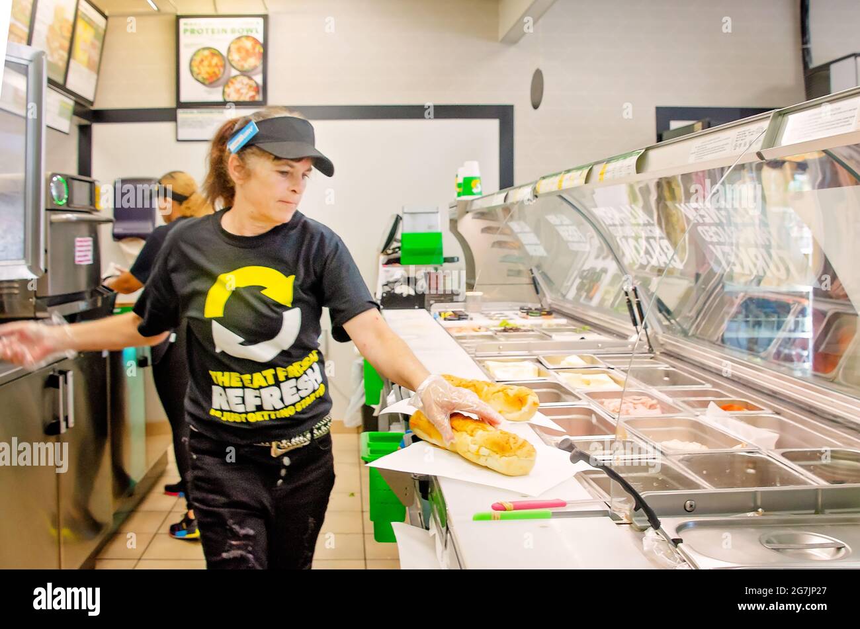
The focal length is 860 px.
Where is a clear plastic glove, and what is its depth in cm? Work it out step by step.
Position in the image: (450, 403)
Opposite edges: (415, 394), (503, 420)
Size in the image = √((503 − 415)² + (420 − 394)²) = 92 px
Actual size ≈ 17.4 cm
Depth = focal length × actual size / size in the image = 860 × 17.4 / 92 = 162.7 cm
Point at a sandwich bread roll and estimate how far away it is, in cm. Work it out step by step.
Position in the image: (480, 444)
Opposite edges: (409, 419), (534, 462)
Size in the image = √((534 − 409)² + (462 − 419)²) = 132 px
Actual size ≈ 23.1 cm
Depth = focal length × actual size / size in the image = 860 × 23.1 / 132 = 150.5 cm
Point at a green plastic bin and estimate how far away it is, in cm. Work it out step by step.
Position in the image: (379, 486)
Opposite edges: (378, 432), (386, 540)
Size in the image = √((386 − 378)² + (540 − 432)²) = 108 px
Actual size ≈ 23.2 cm
Depth = focal length × actual size / size in the image = 860 × 23.2 / 108 = 184.7 cm
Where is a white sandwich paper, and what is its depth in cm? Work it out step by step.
Position in the image: (479, 474)
Opposite edges: (367, 464), (591, 467)
Size in the image = √((591 − 367)² + (467 − 464)²) = 224 px
Actual size ≈ 39.3 cm
Depth = focal length × actual size / size in the image = 860 × 39.3 / 224 = 150.9 cm
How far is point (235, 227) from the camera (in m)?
1.53
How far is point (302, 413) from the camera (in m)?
1.61
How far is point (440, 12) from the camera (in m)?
1.91
